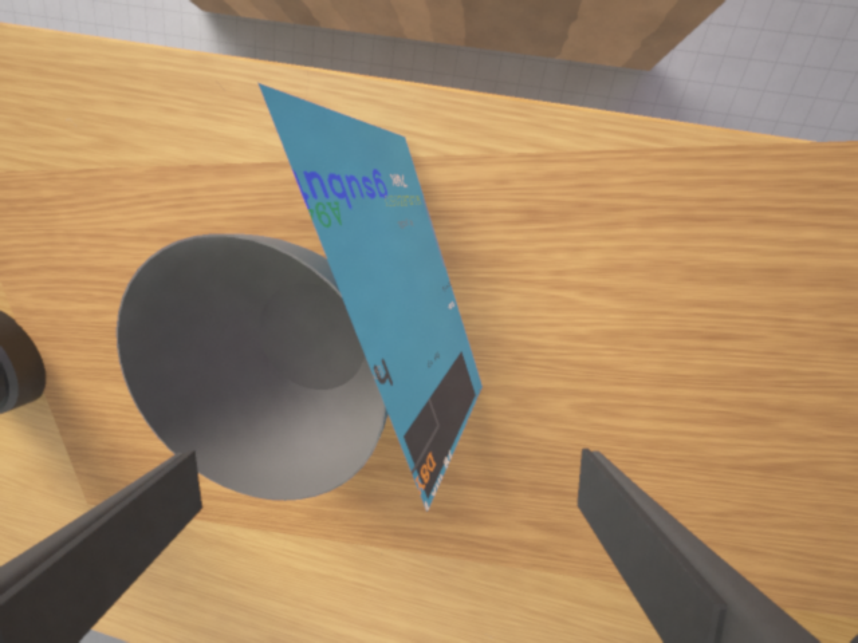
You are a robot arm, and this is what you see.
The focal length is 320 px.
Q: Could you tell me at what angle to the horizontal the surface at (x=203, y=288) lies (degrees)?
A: 62 deg
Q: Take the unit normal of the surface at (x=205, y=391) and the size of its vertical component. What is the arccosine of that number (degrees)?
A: 68 deg
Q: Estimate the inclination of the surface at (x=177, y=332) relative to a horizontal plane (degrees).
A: 70 deg
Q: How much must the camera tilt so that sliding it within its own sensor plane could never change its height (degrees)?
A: 19 deg
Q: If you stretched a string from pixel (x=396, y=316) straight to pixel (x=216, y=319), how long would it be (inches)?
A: 5 inches
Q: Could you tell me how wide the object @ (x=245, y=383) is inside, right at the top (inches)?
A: 5 inches
